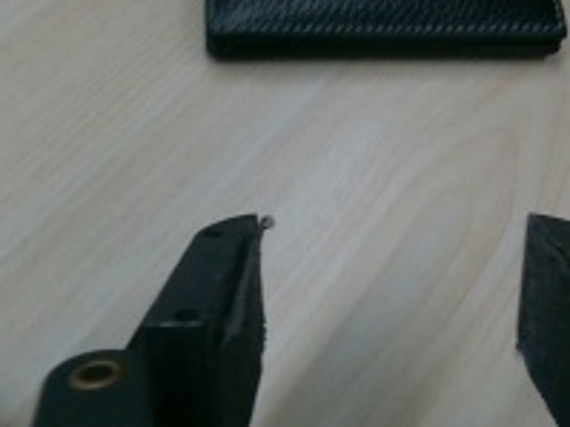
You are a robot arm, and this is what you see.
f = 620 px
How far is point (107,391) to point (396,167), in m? 0.101 m
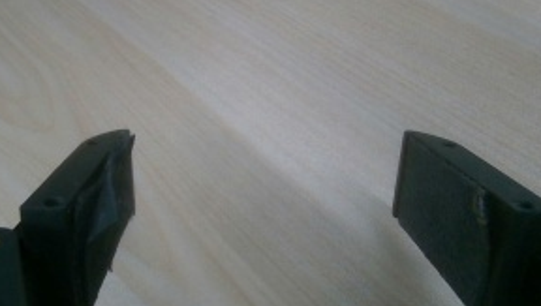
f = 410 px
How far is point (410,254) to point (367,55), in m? 0.068 m
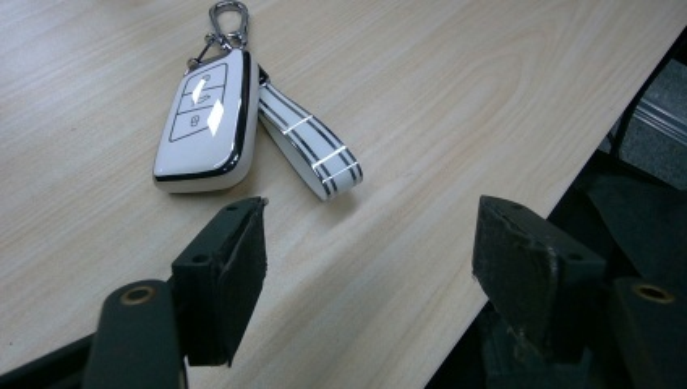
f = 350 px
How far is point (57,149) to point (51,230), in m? 0.039 m
